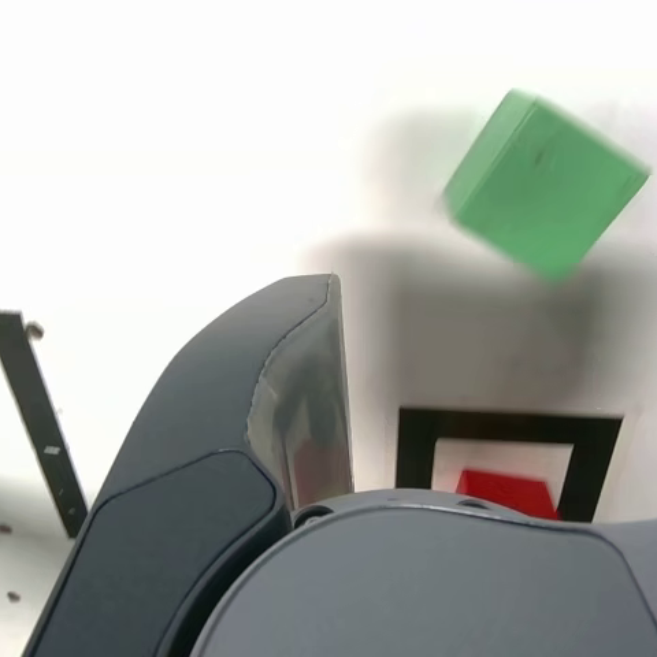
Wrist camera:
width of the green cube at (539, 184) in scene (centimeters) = 5
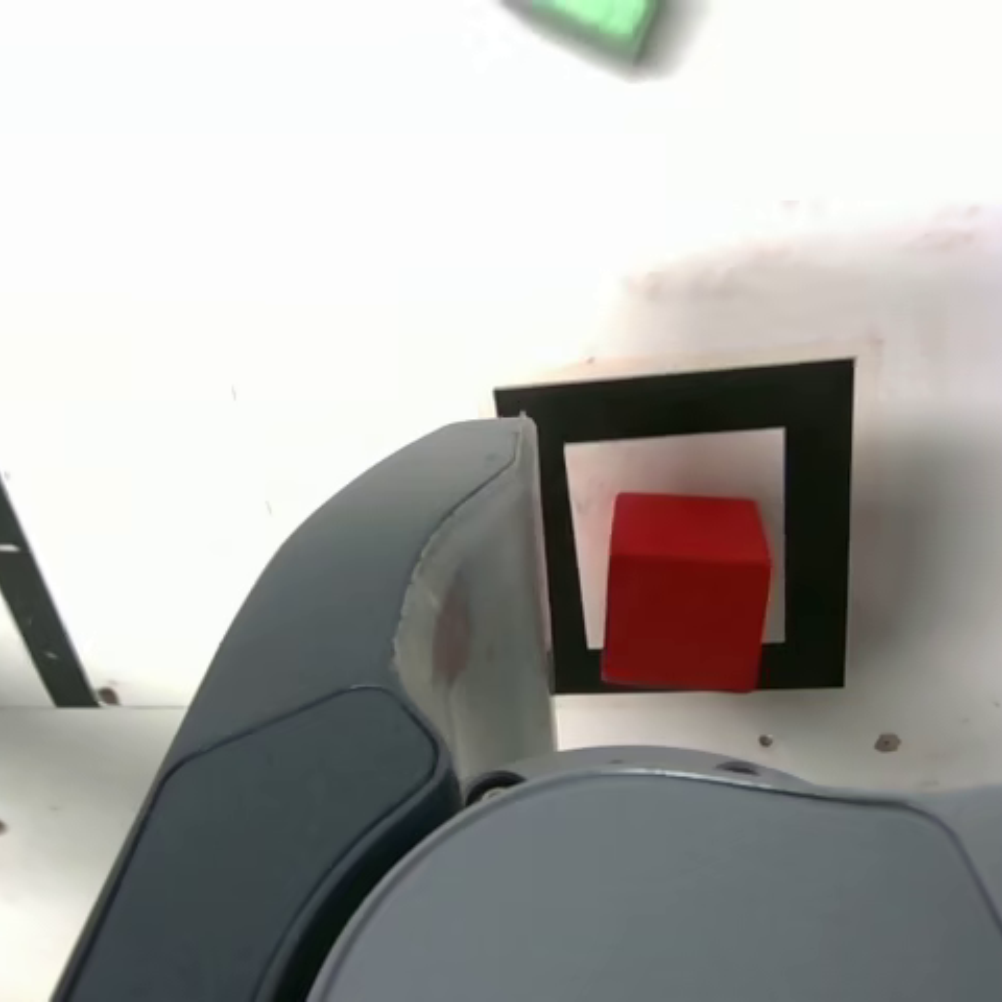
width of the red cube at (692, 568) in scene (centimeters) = 4
